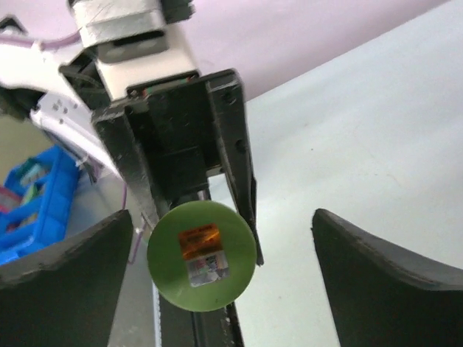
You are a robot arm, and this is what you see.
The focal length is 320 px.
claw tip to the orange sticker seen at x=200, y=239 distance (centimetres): 1.7
